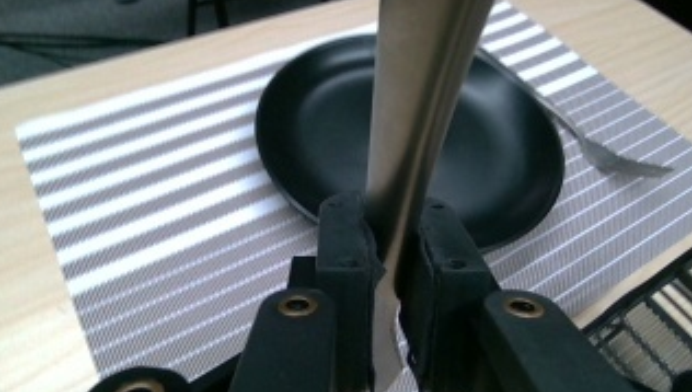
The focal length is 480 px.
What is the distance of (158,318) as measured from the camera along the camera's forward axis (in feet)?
0.842

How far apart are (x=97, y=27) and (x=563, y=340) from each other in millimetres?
1644

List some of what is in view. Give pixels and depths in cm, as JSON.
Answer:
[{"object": "knife", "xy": [421, 79], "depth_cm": 6.4}]

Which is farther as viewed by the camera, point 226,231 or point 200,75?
point 200,75

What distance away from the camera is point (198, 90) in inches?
14.53

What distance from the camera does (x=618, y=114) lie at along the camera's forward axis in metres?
0.394

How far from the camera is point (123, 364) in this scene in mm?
240

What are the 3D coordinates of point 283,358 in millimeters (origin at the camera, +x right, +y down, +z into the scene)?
(-8, 21, 60)

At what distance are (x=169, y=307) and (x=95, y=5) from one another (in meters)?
1.546

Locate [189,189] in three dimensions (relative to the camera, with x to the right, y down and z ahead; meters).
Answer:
(-0.103, -0.004, 0.311)

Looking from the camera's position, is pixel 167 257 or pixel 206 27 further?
pixel 206 27

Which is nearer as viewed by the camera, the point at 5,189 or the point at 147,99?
the point at 5,189

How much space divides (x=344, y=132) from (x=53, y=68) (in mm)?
1288

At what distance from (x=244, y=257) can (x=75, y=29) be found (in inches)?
56.80

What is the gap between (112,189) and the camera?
12.02 inches

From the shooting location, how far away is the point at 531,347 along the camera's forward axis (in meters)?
0.062

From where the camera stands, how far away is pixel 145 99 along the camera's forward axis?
1.176 feet

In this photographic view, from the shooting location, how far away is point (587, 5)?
0.498m
